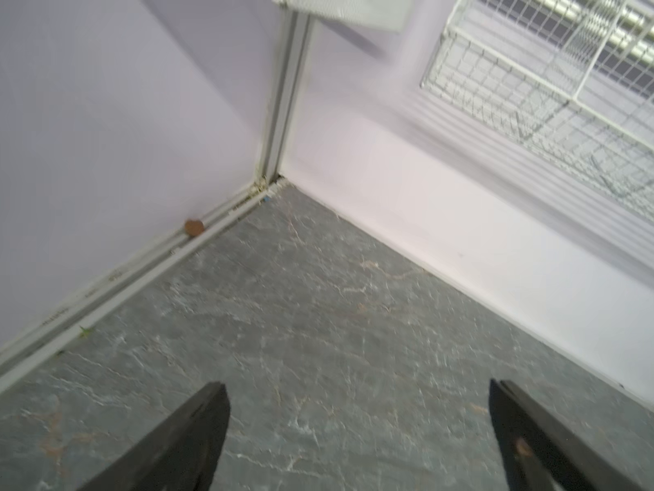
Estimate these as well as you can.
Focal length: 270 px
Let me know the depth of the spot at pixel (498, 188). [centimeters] About 43.6 cm.
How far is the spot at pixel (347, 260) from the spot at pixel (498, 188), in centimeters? Roughly 27.9 cm.
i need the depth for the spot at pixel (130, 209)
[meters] 0.343 m from the camera.
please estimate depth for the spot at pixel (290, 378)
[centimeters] The depth is 30.3 cm.
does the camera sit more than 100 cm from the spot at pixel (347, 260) No.
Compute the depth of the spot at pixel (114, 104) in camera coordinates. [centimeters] I'd say 27.6 cm.
